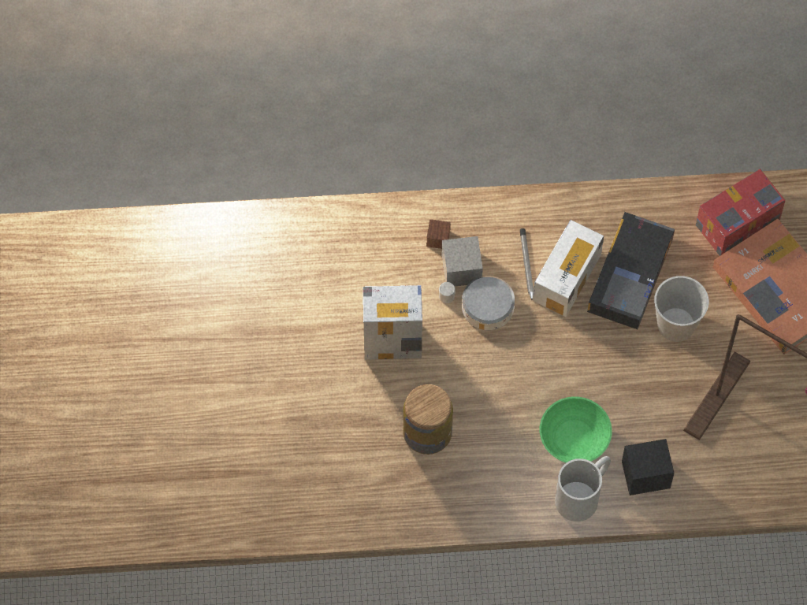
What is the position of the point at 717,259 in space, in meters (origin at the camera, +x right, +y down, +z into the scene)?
(0.510, -0.070, 4.646)

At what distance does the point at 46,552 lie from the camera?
447.2cm

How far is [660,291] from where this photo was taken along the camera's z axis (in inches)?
179.82

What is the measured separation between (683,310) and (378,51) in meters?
0.68

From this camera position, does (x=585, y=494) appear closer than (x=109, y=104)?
Yes

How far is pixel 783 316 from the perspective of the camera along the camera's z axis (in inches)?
181.32

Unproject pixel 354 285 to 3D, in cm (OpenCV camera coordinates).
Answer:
(-8.0, -2.8, 465.9)

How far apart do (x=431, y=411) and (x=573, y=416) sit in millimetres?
255

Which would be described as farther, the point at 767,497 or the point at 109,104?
the point at 109,104

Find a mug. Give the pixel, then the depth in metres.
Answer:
(580, 488), 4.513 metres

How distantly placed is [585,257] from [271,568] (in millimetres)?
969

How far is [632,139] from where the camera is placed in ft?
16.94

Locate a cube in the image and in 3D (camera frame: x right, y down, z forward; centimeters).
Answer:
[462,260], at (9.5, -6.8, 461.4)

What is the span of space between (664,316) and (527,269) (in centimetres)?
23.6

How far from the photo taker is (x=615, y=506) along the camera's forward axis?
14.778 ft

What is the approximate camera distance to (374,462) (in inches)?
178.51

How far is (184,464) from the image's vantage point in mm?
4532

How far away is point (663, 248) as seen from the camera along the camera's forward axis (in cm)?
464.5
